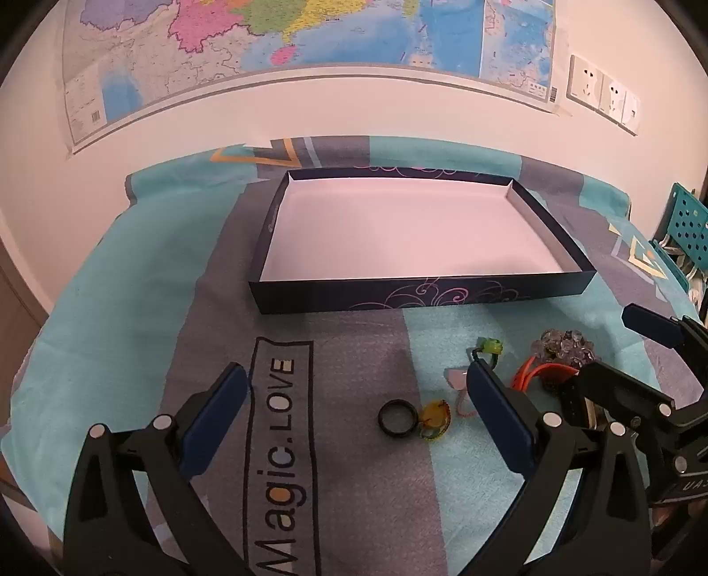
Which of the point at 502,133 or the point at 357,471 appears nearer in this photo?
the point at 357,471

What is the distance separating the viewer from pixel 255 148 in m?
0.34

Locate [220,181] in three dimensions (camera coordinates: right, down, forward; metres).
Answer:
(-0.212, -0.163, 0.365)

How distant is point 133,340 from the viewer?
0.538 ft

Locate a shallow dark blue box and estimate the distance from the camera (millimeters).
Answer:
(425, 295), 183 millimeters

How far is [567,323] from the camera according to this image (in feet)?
0.59

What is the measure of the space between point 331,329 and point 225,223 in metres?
0.18

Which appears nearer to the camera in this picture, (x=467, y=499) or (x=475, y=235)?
(x=467, y=499)

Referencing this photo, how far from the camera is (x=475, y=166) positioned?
366mm

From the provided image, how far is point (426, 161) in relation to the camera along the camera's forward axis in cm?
36.4

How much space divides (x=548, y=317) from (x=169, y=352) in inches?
11.83

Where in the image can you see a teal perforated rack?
(684,222)

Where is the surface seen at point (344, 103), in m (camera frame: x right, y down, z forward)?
(-0.016, -0.258, 0.321)

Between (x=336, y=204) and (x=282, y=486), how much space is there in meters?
0.27

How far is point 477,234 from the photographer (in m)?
0.26

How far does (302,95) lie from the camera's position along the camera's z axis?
30.9cm

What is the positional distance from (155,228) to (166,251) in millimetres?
73

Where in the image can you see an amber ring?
[436,419]

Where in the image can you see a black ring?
(397, 418)

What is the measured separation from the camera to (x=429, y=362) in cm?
16.5

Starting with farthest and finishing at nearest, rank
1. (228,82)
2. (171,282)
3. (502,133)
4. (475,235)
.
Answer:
(502,133)
(228,82)
(475,235)
(171,282)
